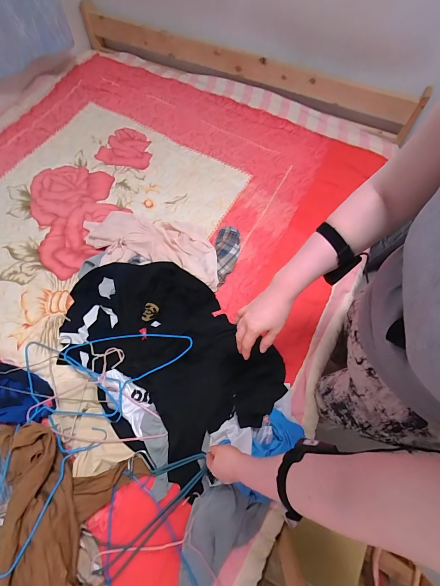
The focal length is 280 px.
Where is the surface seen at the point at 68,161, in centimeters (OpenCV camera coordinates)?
(-68.5, -59.5, 125.2)

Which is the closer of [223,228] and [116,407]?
[116,407]

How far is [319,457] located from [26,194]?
1361 millimetres

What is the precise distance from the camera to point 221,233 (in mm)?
1071

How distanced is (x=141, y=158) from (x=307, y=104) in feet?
2.76

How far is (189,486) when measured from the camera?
72.3 cm

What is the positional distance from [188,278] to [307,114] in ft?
3.50

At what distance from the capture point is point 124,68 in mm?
1482

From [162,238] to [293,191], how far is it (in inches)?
23.94

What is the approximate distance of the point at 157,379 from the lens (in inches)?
29.59

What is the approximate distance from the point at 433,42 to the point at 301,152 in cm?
63.9

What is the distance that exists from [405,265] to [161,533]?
80.8cm

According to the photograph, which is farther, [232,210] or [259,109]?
[259,109]

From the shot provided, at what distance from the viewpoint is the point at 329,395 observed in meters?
0.73

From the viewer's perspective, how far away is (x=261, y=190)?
117.9 centimetres

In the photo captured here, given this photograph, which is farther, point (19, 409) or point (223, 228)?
point (223, 228)

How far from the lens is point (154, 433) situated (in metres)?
0.74

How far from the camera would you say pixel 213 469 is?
22.26 inches

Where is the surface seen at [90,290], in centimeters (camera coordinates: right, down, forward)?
(-41.9, -1.0, 89.8)

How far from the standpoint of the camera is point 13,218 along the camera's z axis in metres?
1.10

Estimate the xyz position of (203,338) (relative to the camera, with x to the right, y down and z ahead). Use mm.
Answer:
(-47, 132, 799)

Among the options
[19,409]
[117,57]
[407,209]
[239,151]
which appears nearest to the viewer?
[407,209]

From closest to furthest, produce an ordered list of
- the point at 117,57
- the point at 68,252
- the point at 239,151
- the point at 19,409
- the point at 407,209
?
the point at 407,209
the point at 19,409
the point at 68,252
the point at 239,151
the point at 117,57
